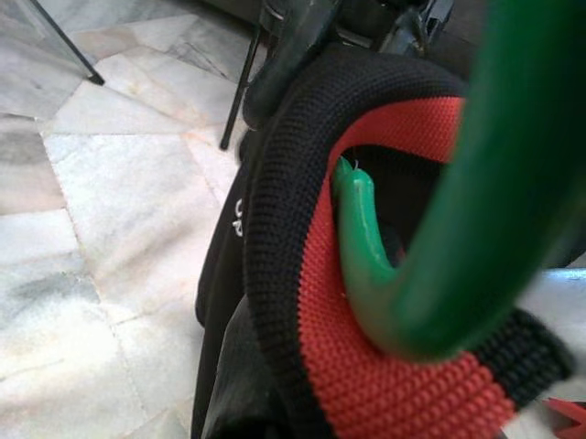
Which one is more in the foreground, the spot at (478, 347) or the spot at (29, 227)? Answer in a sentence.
The spot at (478, 347) is the nearer one.
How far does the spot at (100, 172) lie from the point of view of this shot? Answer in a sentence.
I'd say 0.874 m.
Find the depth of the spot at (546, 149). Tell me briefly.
0.057 m from the camera.
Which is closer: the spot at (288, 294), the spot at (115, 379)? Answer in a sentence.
The spot at (288, 294) is the nearer one.
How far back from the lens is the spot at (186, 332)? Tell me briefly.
Somewhere near 0.745 m.
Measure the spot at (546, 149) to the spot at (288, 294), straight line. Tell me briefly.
Close to 0.048 m.
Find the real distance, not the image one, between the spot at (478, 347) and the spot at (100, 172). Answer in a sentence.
I'd say 0.961 m.
